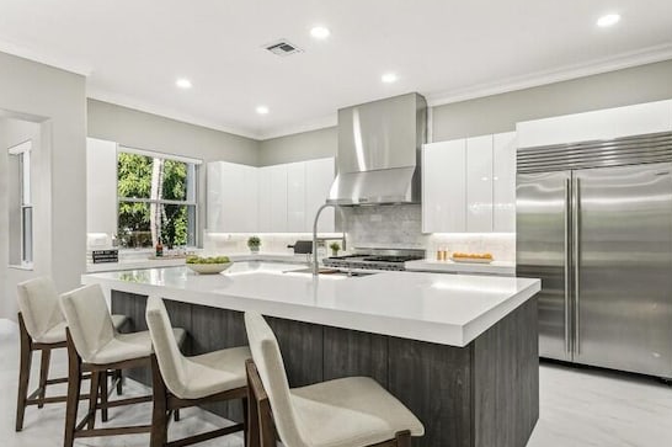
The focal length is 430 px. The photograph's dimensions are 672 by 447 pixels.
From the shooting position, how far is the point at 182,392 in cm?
171

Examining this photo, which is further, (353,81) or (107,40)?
(353,81)

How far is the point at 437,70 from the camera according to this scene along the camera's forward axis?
4.37m

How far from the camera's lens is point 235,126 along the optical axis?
6.70 metres

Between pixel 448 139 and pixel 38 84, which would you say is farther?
pixel 448 139

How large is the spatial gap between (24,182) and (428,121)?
5.16m

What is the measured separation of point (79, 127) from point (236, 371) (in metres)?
3.52

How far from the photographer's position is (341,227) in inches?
234

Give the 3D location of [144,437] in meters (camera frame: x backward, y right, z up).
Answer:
(-2.51, -1.11, -1.25)

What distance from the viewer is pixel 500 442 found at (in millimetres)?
1815

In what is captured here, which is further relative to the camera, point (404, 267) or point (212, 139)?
point (212, 139)

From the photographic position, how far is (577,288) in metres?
3.59

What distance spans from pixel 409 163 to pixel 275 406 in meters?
4.11

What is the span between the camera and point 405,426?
135 cm

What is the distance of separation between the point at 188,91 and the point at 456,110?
10.2 feet

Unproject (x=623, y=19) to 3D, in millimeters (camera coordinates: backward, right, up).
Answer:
(-3283, 2217, 1573)

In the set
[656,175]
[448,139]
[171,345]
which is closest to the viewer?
[171,345]

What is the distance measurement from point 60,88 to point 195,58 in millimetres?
1291

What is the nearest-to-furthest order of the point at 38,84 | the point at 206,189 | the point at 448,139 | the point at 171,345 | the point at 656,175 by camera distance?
the point at 171,345
the point at 656,175
the point at 38,84
the point at 448,139
the point at 206,189

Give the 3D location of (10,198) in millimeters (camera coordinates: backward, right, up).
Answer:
(-5624, -4121, 305)

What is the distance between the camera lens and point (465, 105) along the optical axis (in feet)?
16.3

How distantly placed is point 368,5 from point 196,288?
2.33m

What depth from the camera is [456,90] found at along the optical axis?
4911 mm
